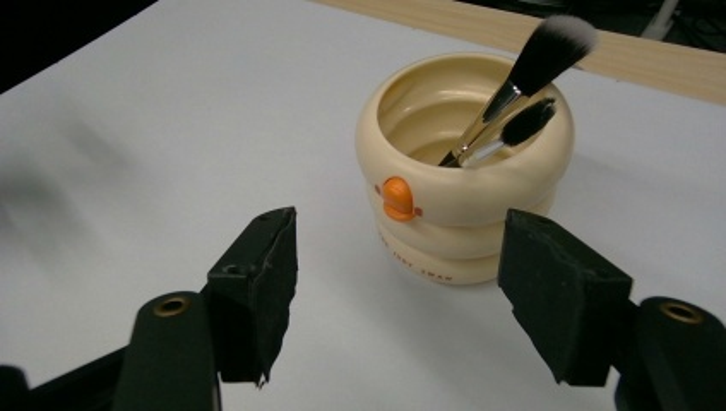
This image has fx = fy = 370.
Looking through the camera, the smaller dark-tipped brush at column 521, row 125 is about 118 millimetres away.
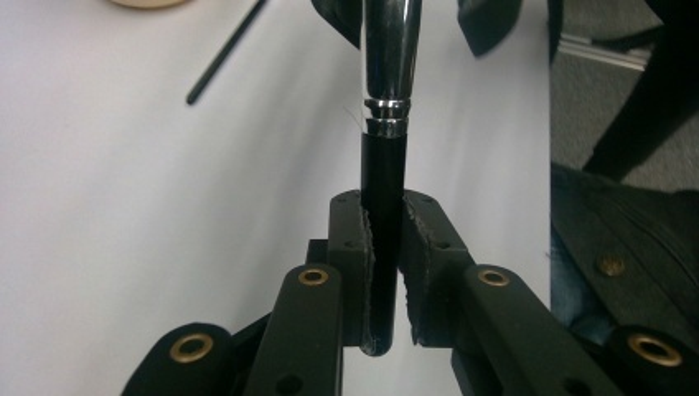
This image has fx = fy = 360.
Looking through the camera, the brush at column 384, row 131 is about 89 millimetres away.
